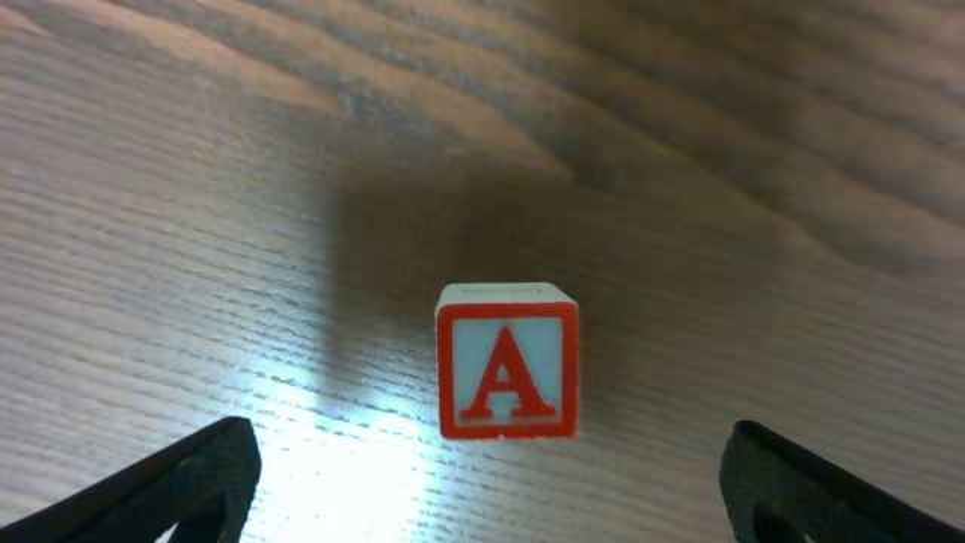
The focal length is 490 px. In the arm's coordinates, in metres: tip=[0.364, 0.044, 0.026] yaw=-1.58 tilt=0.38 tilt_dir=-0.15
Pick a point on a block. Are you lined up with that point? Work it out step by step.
Block: pixel (507, 323)
Spot straight below the gripper: (480, 430)
Gap right in the picture ≈ 0.006 m
Gap up in the picture ≈ 0.023 m
Picture right, in the arm's axes = (cos(yaw), sin(yaw)) = (cos(-1.58), sin(-1.58)) = (-0.009, -1.000)
Picture up, in the arm's axes = (-sin(yaw), cos(yaw)) = (1.000, -0.009)
Move = gap right × picture right + gap up × picture up = 0.006 × (-0.009, -1.000) + 0.023 × (1.000, -0.009) = (0.023, -0.006) m
Target = tip + move = (0.364, 0.044) + (0.023, -0.006) = (0.387, 0.038) m
Distance to move = √(0.023² + (-0.006)²) = 0.024 m
Lined up (within 0.02 m)? 0.024 ≥ 0.02, so no
